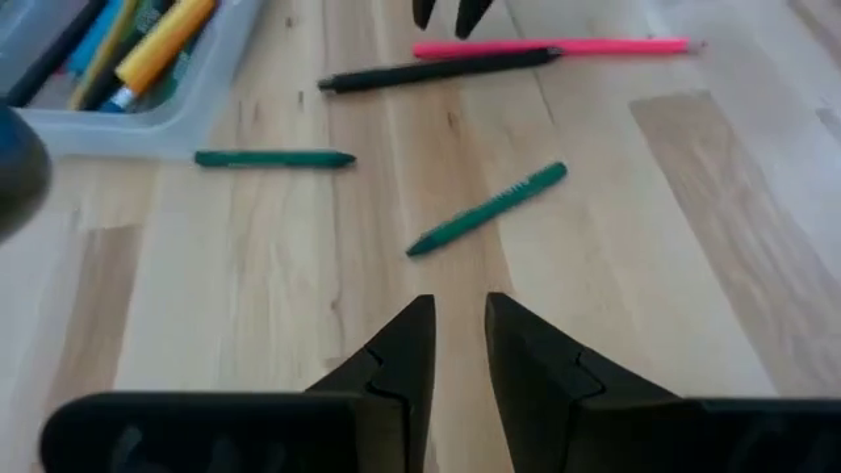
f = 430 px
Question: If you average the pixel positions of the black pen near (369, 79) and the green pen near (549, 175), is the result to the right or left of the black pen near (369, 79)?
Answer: right

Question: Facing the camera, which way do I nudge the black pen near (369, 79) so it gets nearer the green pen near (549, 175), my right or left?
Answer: left

